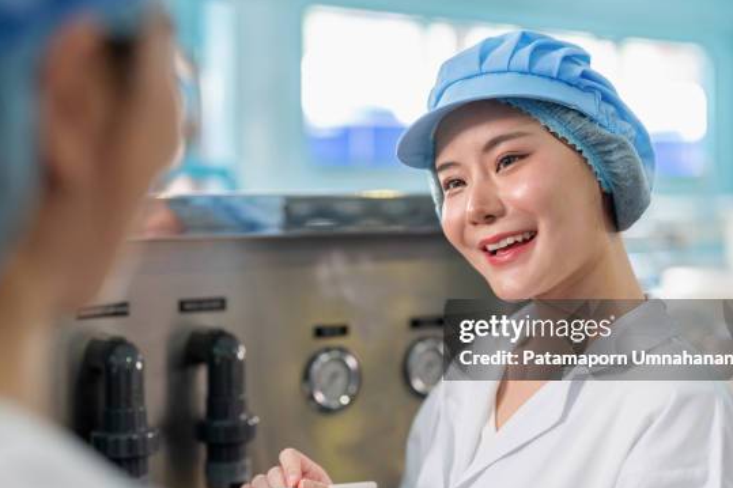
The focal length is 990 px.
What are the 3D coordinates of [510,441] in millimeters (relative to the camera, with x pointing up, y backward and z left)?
(-171, -863, -125)

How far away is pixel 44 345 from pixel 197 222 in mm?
615

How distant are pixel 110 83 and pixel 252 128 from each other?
2771mm

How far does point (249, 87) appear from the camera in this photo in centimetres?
307

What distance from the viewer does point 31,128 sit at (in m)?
0.34

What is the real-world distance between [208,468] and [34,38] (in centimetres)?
75

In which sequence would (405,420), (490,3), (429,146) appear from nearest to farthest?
(429,146) → (405,420) → (490,3)

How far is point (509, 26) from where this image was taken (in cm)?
371

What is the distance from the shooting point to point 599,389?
0.84m

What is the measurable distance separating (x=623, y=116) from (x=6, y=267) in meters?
0.61

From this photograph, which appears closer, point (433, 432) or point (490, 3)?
point (433, 432)

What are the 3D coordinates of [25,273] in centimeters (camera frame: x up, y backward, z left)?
(-1, -37, 13)

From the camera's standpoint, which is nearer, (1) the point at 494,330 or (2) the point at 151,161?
(2) the point at 151,161

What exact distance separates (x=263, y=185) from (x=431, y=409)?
219cm

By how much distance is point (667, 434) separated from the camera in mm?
781

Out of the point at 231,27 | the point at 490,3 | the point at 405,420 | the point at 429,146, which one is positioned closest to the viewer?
the point at 429,146

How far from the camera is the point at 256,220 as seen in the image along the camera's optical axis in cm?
106

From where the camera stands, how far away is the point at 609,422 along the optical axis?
82cm

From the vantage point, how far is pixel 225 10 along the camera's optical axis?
300 cm

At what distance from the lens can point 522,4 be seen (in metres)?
3.76

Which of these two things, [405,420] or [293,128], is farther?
[293,128]

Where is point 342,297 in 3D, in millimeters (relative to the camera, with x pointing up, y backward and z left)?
(-60, -1127, 28)

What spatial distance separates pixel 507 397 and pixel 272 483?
0.76 feet
